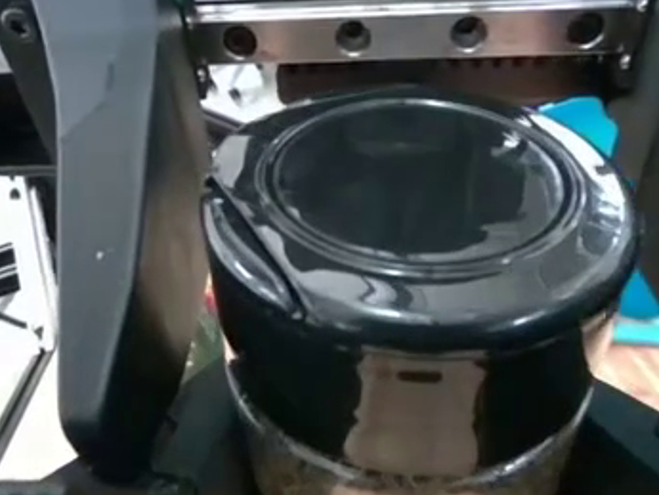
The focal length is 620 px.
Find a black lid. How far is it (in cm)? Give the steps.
Pixel: (421, 211)
Opposite edges: (207, 218), (633, 218)
Size in the image = 633 - 207 = 426 px
Actual size: about 4.0 cm
Distance from the camera = focal length * actual size / size in the image = 620 * 4.0 / 426 = 5.8 cm
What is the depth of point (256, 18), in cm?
10.6
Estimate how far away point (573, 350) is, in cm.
5.4
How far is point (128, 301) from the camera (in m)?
0.060
